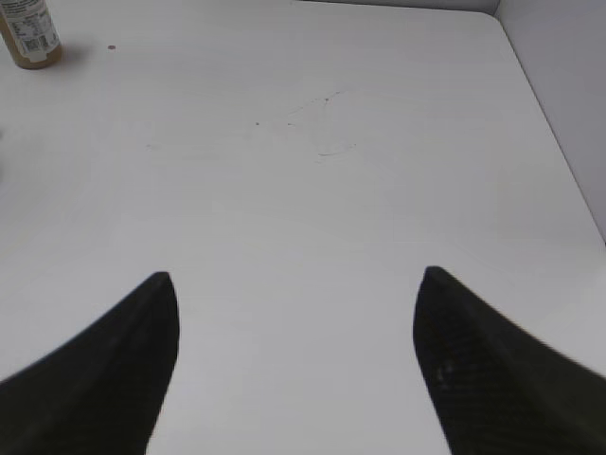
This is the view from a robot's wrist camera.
| camera depth of the surface at x=259, y=348 | 327 mm |
| line length the surface at x=79, y=437 to the surface at x=259, y=348 | 267 mm |
| the surface at x=401, y=364 depth (from camera) | 326 mm |
| Distance (the surface at x=546, y=438, the surface at x=575, y=218) | 411 mm |
| viewer distance to the surface at x=79, y=437 | 68 mm |
| the surface at x=164, y=60 depth beyond the surface at x=137, y=335 | 438 mm |
| the surface at x=575, y=218 vs the surface at x=546, y=438 farther | The surface at x=575, y=218 |
